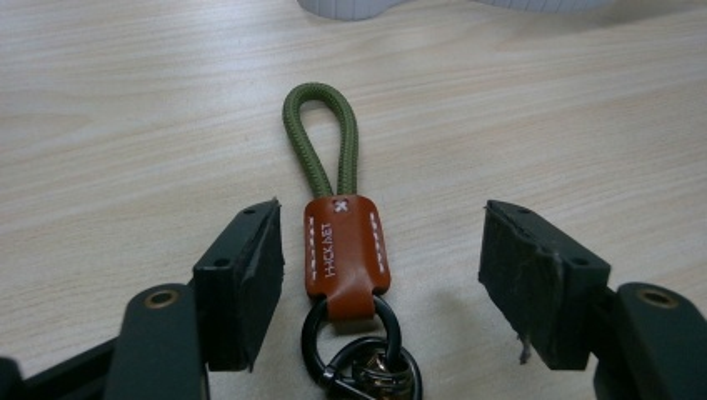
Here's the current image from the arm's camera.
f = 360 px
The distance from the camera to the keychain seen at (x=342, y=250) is 109 mm.
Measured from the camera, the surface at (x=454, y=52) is 196 mm away.
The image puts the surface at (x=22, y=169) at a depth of 134 mm.
